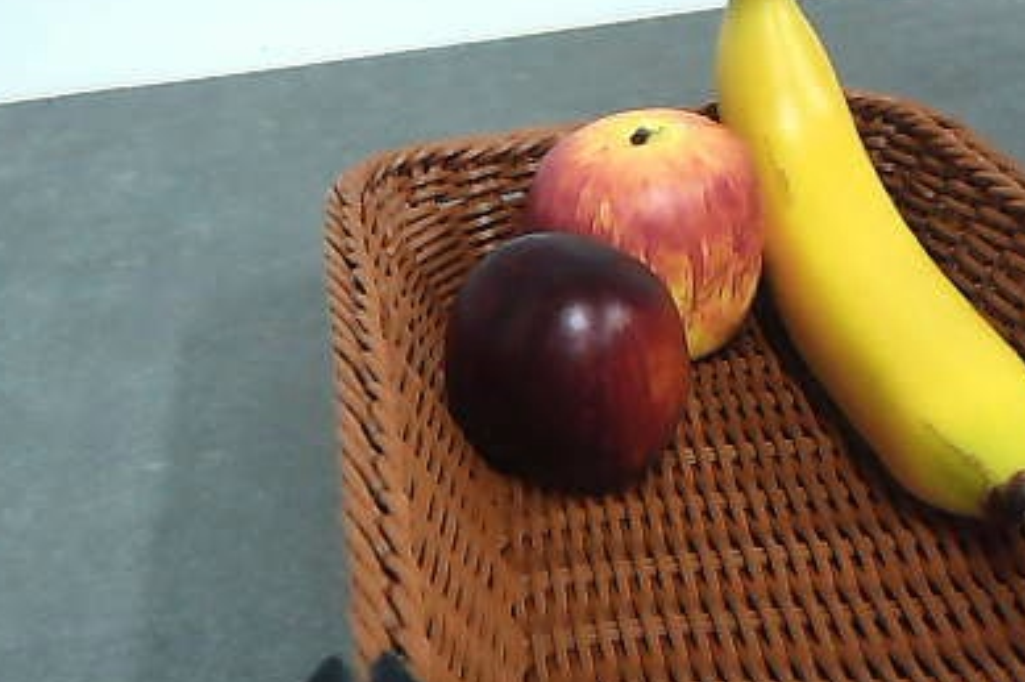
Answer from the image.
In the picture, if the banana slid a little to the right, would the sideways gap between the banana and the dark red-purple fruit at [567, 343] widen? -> yes
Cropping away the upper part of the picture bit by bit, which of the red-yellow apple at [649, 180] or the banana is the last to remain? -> the banana
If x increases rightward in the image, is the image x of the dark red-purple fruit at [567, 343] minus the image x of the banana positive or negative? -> negative
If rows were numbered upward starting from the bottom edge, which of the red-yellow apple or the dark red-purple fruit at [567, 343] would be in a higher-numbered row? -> the red-yellow apple
